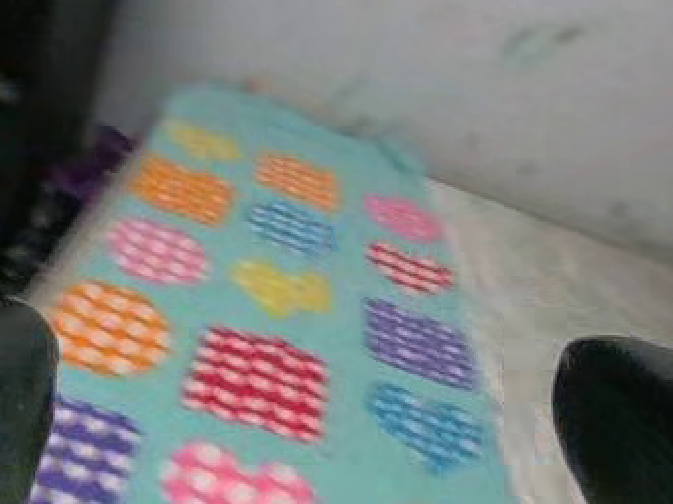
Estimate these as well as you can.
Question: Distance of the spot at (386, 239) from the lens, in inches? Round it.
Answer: 44 inches or so.

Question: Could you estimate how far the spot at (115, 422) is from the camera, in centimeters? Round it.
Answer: It's roughly 62 centimeters from the lens.

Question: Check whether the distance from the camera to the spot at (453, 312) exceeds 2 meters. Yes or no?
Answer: No.

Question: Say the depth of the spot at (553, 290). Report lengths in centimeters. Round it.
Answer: It's about 121 centimeters away.

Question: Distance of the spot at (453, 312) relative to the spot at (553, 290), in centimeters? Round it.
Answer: Best guess: 26 centimeters.

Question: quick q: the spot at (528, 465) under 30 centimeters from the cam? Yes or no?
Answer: No.

